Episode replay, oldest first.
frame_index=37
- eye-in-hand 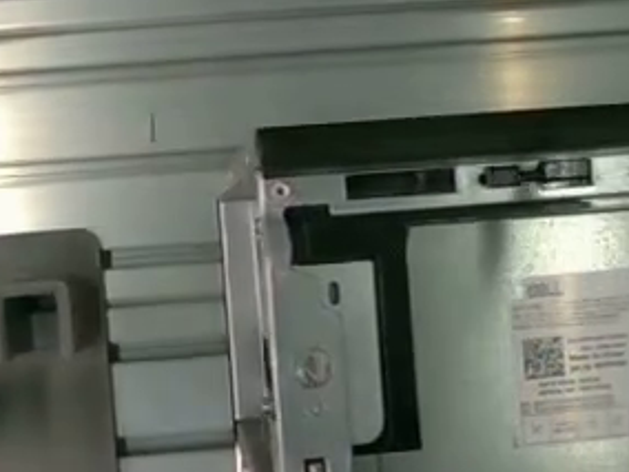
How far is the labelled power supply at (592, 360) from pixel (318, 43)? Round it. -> Straight-line distance, the labelled power supply at (592, 360) to pixel (318, 43): 8 inches.
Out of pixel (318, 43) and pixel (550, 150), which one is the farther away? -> Seen from the camera, of pixel (318, 43) and pixel (550, 150) the further one is pixel (318, 43).
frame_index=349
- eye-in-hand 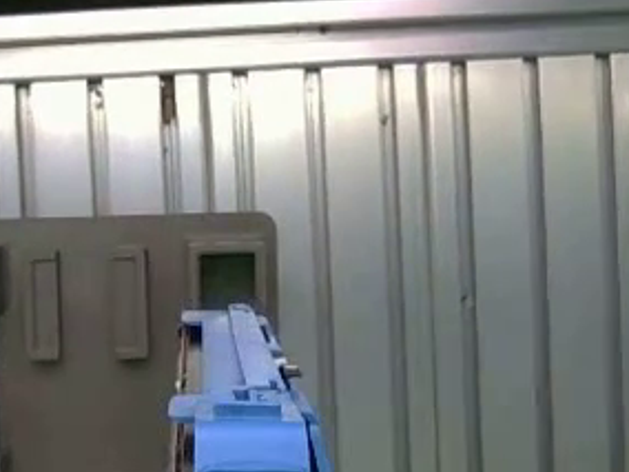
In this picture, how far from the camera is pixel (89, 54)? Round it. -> The depth of pixel (89, 54) is 18 inches.
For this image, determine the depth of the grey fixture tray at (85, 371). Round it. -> The grey fixture tray at (85, 371) sits 18 inches from the camera.
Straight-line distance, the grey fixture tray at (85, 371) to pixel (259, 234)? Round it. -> The grey fixture tray at (85, 371) and pixel (259, 234) are 5 inches apart.
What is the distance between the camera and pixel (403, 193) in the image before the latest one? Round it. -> In camera coordinates, pixel (403, 193) in the image before the latest one has a depth of 9 inches.
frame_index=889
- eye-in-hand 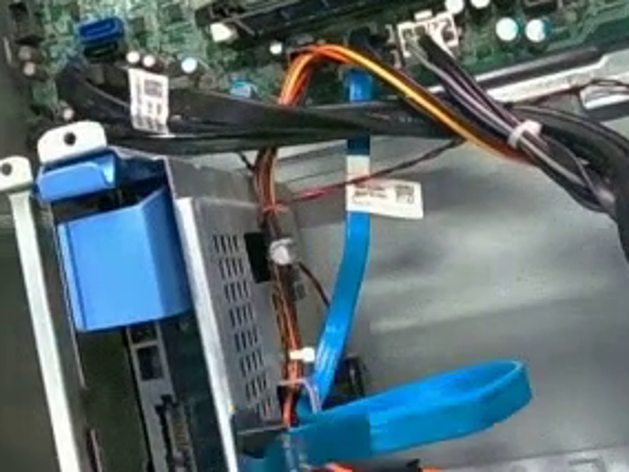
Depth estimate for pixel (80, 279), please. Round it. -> The distance from the camera to pixel (80, 279) is 8 inches.
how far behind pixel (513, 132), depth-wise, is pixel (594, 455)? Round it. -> In this image, pixel (594, 455) is behind pixel (513, 132) by roughly 3 inches.
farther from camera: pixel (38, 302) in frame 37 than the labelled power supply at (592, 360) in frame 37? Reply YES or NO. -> YES
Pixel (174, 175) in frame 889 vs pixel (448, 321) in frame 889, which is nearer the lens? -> Between pixel (174, 175) in frame 889 and pixel (448, 321) in frame 889, the lens is nearest to pixel (174, 175) in frame 889.
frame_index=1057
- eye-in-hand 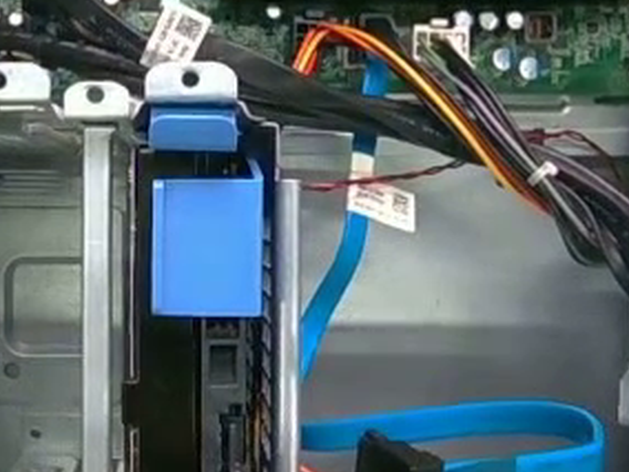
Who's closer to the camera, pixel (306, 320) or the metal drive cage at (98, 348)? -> Of the two, pixel (306, 320) and the metal drive cage at (98, 348), the one nearest the camera is the metal drive cage at (98, 348).
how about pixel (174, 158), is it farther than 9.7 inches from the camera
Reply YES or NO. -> NO
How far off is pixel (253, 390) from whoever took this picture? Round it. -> Along the camera's viewing axis, pixel (253, 390) is 7 inches out.
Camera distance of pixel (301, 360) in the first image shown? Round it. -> The z-distance from the camera to pixel (301, 360) in the first image shown is 8 inches.
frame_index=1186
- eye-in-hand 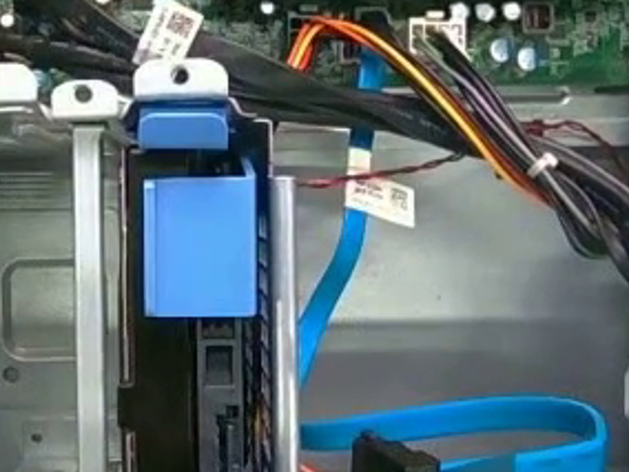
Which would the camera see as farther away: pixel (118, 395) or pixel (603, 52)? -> When pixel (118, 395) and pixel (603, 52) are compared by camera distance, the farther is pixel (603, 52).
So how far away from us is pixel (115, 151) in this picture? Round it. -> Pixel (115, 151) is at a depth of 7 inches.
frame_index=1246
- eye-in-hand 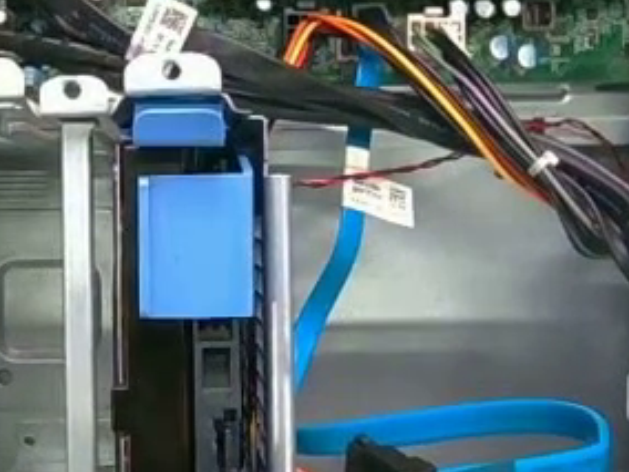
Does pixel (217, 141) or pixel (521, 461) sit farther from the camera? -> In this photo, of pixel (217, 141) and pixel (521, 461), the more distant one is pixel (521, 461).
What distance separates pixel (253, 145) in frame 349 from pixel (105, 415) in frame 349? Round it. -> A string stretched from pixel (253, 145) in frame 349 to pixel (105, 415) in frame 349 would measure 7 inches.
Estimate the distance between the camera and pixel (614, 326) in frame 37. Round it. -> Looking through the camera, pixel (614, 326) in frame 37 is about 9 inches away.
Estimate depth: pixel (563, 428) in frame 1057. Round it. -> Pixel (563, 428) in frame 1057 sits 8 inches from the camera.
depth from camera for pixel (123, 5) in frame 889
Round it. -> From where the picture was taken, pixel (123, 5) in frame 889 is about 14 inches away.
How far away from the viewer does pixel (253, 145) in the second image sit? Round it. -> From the lens, pixel (253, 145) in the second image is about 19 inches away.
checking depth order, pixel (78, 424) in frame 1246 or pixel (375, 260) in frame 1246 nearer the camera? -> Between pixel (375, 260) in frame 1246 and pixel (78, 424) in frame 1246, the nearer to the camera turns out to be pixel (78, 424) in frame 1246.
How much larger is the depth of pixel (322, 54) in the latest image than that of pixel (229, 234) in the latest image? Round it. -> The depth offset of pixel (322, 54) in the latest image relative to pixel (229, 234) in the latest image is 5 inches.
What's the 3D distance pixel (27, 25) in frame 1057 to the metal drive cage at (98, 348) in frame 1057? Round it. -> The segment joining pixel (27, 25) in frame 1057 and the metal drive cage at (98, 348) in frame 1057 has a length of 6 inches.
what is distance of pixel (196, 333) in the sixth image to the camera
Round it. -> The photo places pixel (196, 333) in the sixth image at a depth of 6 inches.
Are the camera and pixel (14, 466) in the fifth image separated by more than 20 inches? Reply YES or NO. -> NO
